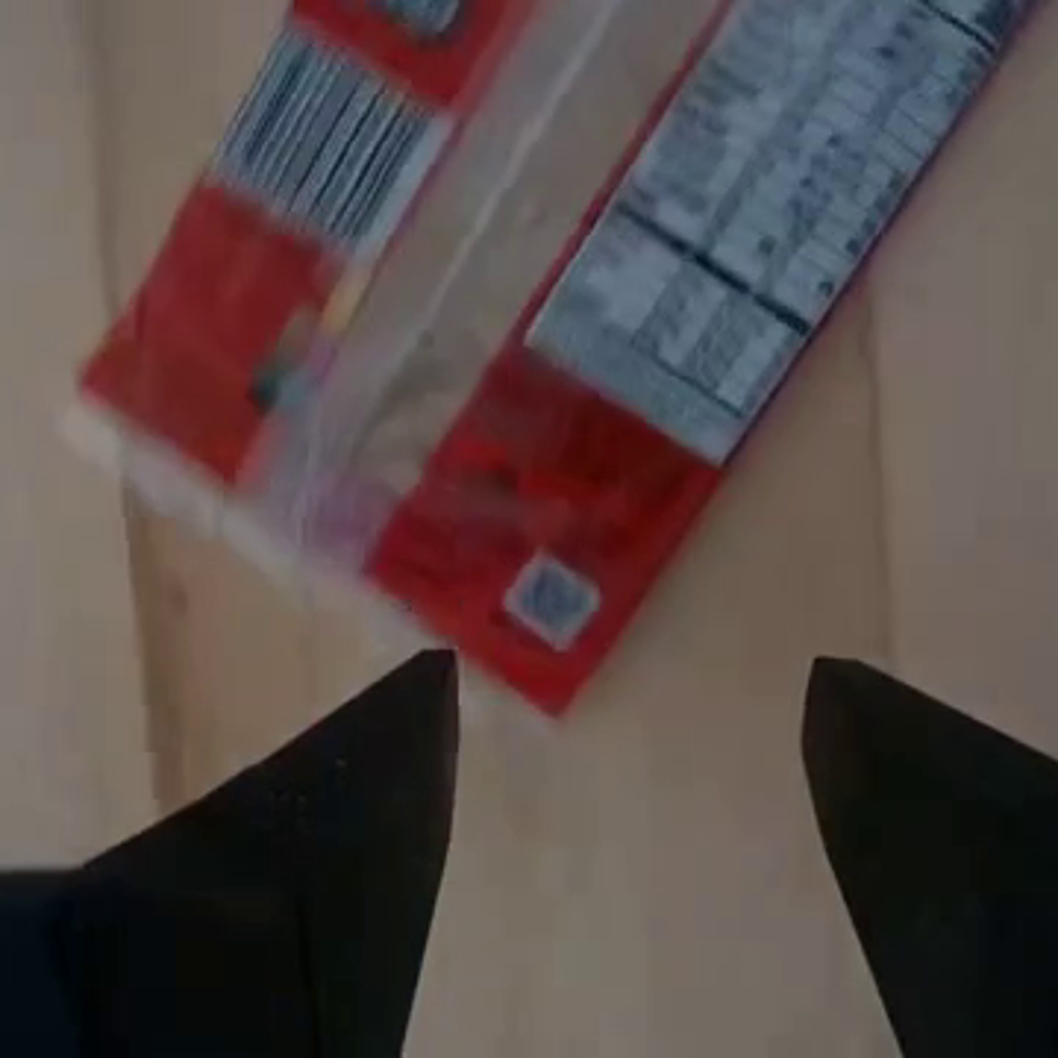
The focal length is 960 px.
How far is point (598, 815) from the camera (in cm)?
17.7
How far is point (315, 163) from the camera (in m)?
0.164
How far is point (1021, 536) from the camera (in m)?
0.164
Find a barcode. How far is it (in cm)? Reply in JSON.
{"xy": [333, 142], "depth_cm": 16.3}
